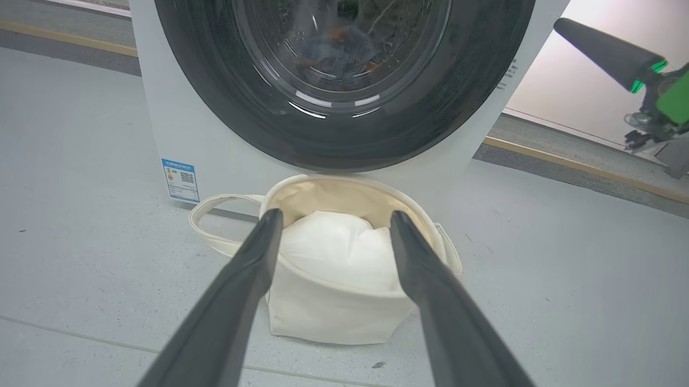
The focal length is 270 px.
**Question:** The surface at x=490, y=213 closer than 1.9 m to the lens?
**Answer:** Yes.

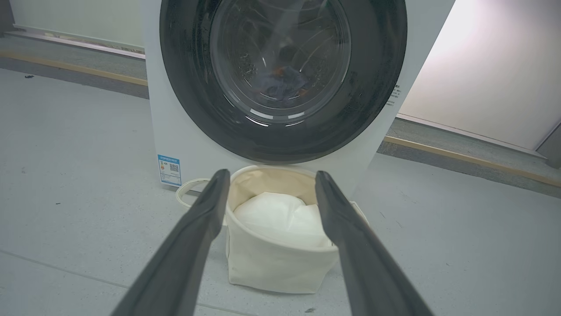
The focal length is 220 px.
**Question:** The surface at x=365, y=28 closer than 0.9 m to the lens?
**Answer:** Yes.

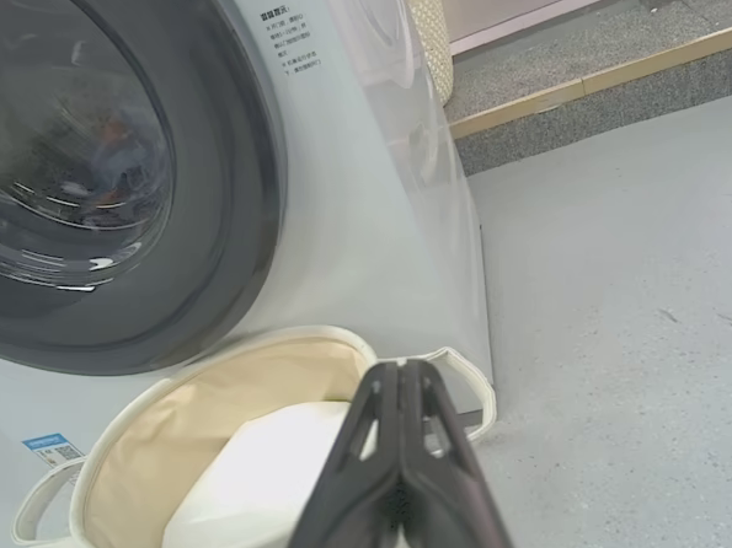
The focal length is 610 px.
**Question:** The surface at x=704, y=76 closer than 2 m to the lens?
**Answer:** Yes.

